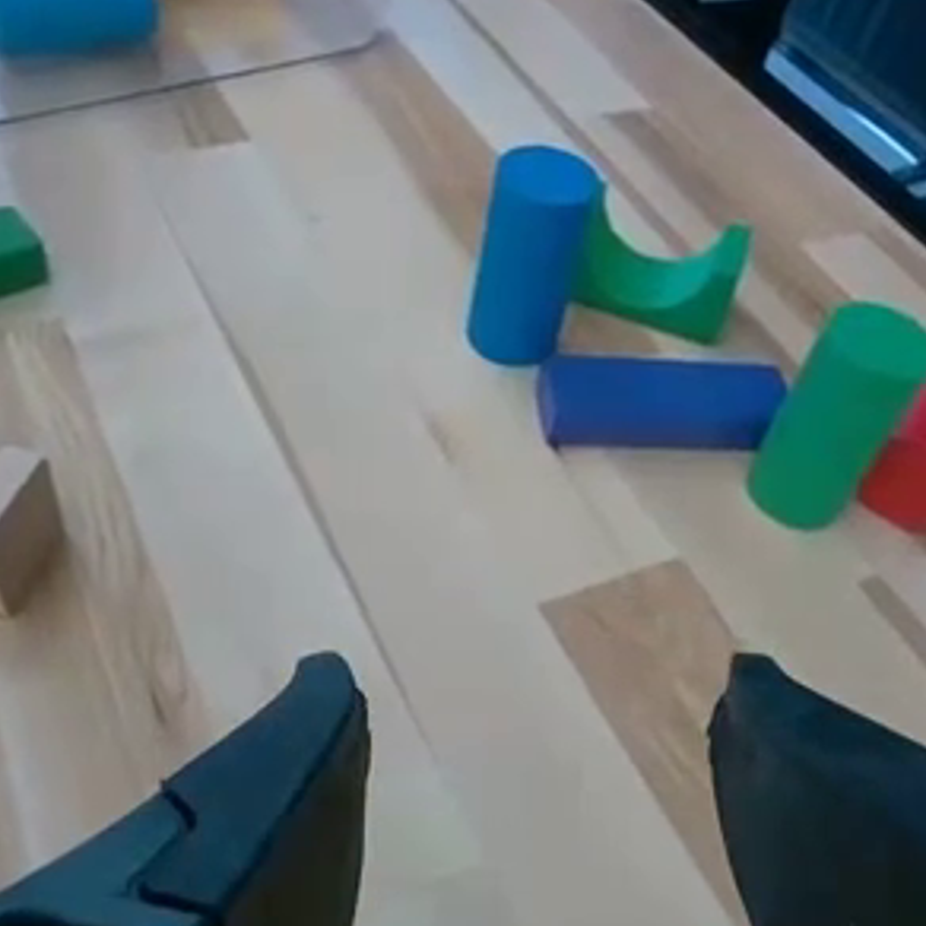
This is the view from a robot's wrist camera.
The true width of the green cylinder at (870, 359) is three centimetres.
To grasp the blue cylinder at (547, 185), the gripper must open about three centimetres.
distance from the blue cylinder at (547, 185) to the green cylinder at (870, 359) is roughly ten centimetres
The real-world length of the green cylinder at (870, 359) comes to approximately six centimetres.
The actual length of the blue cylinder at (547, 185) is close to six centimetres.
